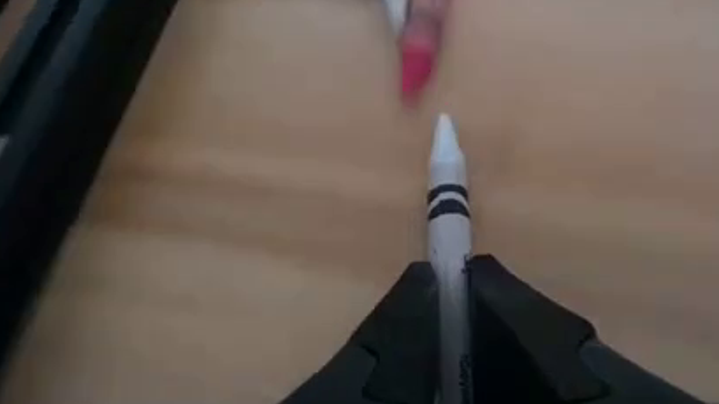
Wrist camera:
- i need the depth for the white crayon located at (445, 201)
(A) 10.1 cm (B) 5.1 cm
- A
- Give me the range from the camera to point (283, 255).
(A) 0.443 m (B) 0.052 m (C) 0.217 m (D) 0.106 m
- D
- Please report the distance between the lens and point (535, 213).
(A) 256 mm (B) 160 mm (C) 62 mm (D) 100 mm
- D
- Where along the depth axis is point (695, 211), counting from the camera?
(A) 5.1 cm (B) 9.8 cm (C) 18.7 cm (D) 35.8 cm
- B
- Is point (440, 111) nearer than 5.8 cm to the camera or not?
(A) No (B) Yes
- A
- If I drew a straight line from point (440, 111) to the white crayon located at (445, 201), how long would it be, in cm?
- 2.0 cm
